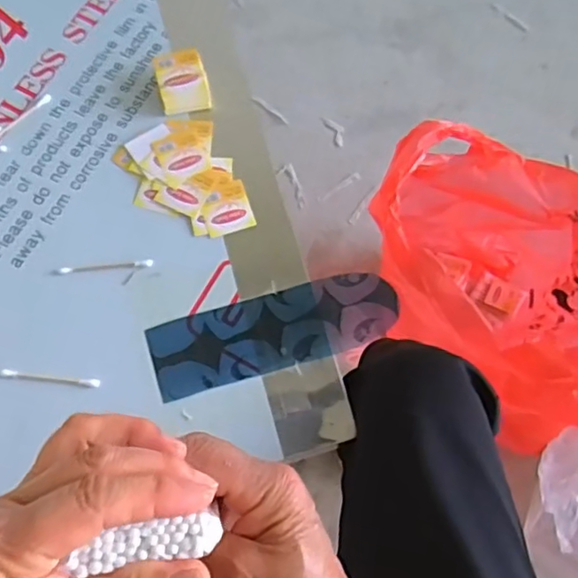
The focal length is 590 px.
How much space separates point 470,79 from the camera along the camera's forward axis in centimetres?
109.2

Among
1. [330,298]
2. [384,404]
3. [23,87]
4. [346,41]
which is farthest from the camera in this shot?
[346,41]

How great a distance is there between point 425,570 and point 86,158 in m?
0.408

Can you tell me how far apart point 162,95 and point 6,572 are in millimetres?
400

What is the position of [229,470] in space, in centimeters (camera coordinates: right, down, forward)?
(-2.7, 8.2, 26.7)

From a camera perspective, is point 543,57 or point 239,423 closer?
point 239,423

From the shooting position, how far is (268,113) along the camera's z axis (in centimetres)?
105.6

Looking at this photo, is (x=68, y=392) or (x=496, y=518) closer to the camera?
(x=496, y=518)

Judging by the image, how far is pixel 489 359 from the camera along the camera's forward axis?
2.210 feet

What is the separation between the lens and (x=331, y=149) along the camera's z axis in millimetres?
1038

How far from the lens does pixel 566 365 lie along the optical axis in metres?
0.654

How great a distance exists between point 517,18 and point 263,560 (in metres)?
1.203

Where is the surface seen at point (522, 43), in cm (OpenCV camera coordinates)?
(44.7, -46.9, 113.7)

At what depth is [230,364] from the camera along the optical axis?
45.1 centimetres

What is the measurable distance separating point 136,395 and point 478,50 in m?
0.975

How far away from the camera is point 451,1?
3.741ft

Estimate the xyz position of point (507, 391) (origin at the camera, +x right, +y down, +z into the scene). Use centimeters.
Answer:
(24.3, 11.4, 66.1)

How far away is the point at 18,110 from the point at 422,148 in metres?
0.438

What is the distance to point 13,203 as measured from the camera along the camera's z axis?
49.0cm

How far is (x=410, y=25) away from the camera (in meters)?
1.103

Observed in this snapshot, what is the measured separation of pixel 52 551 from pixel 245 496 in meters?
0.084

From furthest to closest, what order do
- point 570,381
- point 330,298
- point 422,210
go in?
point 422,210 > point 570,381 > point 330,298

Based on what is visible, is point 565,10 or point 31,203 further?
point 565,10
